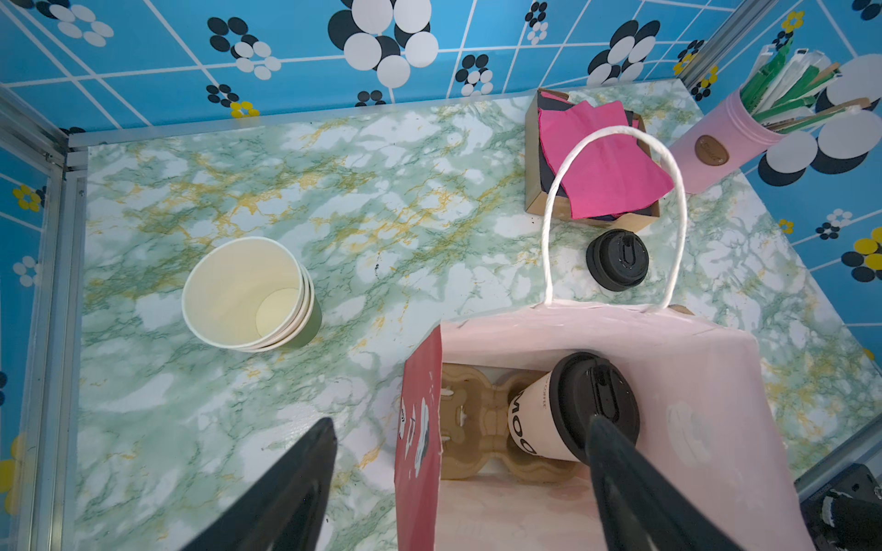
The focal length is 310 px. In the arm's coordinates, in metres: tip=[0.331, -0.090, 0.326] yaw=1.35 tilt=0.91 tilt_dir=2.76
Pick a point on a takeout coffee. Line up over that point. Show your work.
Takeout coffee: at (572, 396)
Spot straight below the gripper: (432, 423)
Error right in the picture ≈ 0.128 m
Error up in the picture ≈ 0.012 m
Picture right, in the arm's axes = (cos(yaw), sin(yaw)) = (cos(1.35), sin(1.35)) = (0.219, 0.976)
Picture up, in the arm's axes = (-sin(yaw), cos(yaw)) = (-0.976, 0.219)
Move = error right × picture right + error up × picture up = 0.128 × (0.219, 0.976) + 0.012 × (-0.976, 0.219) = (0.016, 0.128) m
Target = tip + move = (0.331, -0.090) + (0.016, 0.128) = (0.347, 0.038) m
Distance to move = √(0.016² + 0.128²) = 0.129 m
Lined up to begin with (within 0.02 m)? 0.129 ≥ 0.02, so no
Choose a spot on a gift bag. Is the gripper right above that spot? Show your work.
Gift bag: at (692, 363)
Spot straight below the gripper: (432, 423)
Error right in the picture ≈ 0.197 m
Error up in the picture ≈ 0.032 m
Picture right, in the arm's axes = (cos(yaw), sin(yaw)) = (cos(1.35), sin(1.35)) = (0.219, 0.976)
Picture up, in the arm's axes = (-sin(yaw), cos(yaw)) = (-0.976, 0.219)
Move = error right × picture right + error up × picture up = 0.197 × (0.219, 0.976) + 0.032 × (-0.976, 0.219) = (0.012, 0.199) m
Target = tip + move = (0.331, -0.090) + (0.012, 0.199) = (0.343, 0.109) m
Distance to move = √(0.012² + 0.199²) = 0.199 m
Lined up (within 0.02 m)? 0.199 ≥ 0.02, so no
